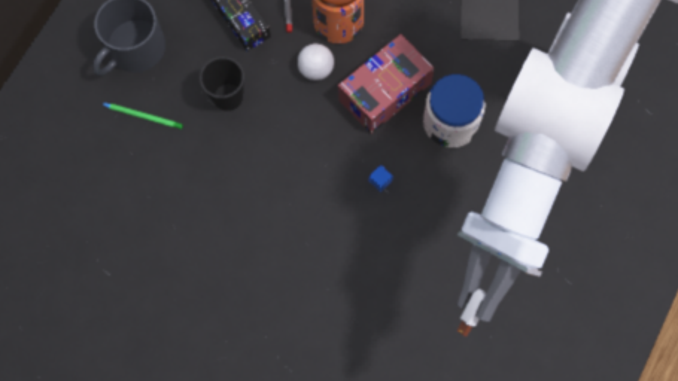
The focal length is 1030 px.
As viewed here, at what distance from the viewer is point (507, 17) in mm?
1642

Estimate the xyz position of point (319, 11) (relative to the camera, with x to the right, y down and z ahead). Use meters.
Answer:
(-0.029, -0.268, 1.546)

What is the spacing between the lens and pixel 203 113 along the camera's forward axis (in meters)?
1.601

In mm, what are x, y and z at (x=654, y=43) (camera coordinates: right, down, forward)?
(502, -233, 1628)

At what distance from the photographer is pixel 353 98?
153.9 centimetres

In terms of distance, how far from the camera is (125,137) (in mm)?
1591

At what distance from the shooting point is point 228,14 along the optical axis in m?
1.608

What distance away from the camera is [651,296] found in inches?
59.35

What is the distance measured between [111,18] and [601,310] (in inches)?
34.05

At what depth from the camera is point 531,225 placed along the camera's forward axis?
44.40 inches

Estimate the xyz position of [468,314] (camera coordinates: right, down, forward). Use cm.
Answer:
(14.7, 14.1, 116.6)

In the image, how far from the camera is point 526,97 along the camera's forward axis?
1.101 meters

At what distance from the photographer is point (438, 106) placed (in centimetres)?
149.6
